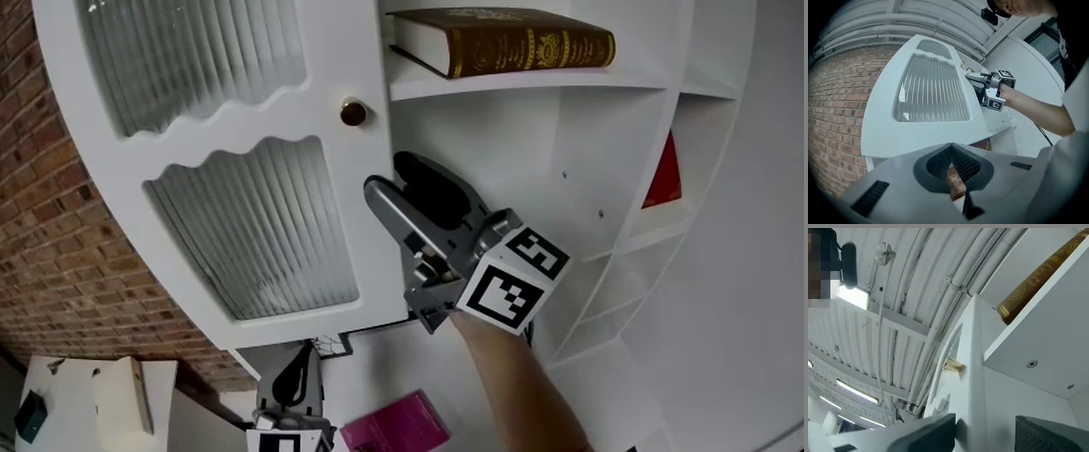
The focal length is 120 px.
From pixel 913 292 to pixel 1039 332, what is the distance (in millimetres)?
1625

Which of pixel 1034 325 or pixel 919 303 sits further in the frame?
pixel 919 303

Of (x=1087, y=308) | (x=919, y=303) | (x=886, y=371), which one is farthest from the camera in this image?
(x=886, y=371)

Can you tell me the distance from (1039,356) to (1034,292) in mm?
74

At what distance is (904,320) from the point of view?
1633 millimetres

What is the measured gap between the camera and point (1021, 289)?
112 millimetres

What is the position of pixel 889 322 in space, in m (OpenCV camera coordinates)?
(-0.749, -0.228, 1.554)

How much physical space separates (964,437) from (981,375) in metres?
0.065

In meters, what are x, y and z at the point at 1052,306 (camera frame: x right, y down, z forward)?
(0.092, -0.035, 0.083)

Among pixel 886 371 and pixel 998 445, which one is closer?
pixel 998 445

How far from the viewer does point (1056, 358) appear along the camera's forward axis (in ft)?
0.368

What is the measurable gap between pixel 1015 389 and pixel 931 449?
0.125 m

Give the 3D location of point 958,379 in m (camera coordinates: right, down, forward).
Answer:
(0.010, 0.046, 0.136)

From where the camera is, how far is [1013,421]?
94 millimetres

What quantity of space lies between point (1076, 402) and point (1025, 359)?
0.203 meters

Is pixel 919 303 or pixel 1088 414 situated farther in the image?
pixel 919 303

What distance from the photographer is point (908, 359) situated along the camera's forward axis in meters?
2.213

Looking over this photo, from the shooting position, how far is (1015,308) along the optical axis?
0.112 meters

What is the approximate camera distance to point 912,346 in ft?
6.578

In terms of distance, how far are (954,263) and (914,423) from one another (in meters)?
1.455

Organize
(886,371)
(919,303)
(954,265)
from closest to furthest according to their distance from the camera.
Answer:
1. (954,265)
2. (919,303)
3. (886,371)

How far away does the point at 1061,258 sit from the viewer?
76 millimetres

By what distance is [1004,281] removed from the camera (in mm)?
347
